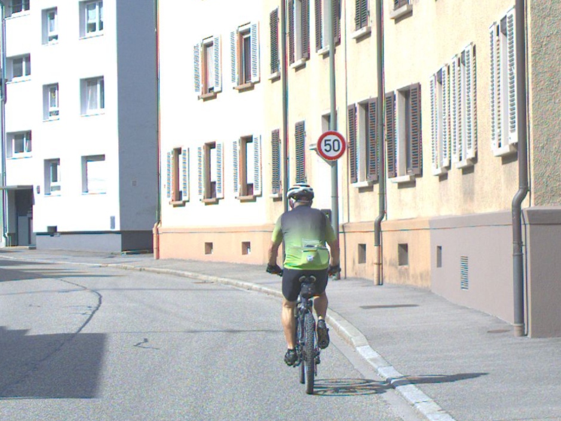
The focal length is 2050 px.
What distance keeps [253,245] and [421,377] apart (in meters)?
35.2

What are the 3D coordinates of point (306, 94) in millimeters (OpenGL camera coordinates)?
(595, 2659, -47536)

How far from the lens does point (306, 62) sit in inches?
1877

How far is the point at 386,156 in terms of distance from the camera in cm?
3960

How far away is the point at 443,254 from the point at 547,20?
39.1ft

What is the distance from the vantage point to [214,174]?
57.8 meters

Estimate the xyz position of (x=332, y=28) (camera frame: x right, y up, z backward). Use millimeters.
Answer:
(1124, 3900, -44370)

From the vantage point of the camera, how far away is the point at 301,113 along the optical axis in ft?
159

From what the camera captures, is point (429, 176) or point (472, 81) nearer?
point (472, 81)

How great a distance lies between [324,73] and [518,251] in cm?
2102

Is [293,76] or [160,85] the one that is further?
[160,85]

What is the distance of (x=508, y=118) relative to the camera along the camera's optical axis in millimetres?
25759

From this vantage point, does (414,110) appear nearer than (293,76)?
Yes

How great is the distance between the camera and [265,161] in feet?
175

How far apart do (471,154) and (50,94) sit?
48711 millimetres

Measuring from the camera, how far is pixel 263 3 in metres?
52.7

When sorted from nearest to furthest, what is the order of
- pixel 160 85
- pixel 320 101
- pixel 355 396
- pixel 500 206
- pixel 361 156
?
pixel 355 396 → pixel 500 206 → pixel 361 156 → pixel 320 101 → pixel 160 85

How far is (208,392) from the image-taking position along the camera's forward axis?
1732 centimetres

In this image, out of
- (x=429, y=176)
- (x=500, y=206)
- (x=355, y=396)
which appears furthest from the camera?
(x=429, y=176)

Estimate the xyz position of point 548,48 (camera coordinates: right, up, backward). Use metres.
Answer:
(2.90, 1.74, -22.26)

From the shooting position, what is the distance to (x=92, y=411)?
15.7 metres

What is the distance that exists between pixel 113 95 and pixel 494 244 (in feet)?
158

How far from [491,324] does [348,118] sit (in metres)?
19.6
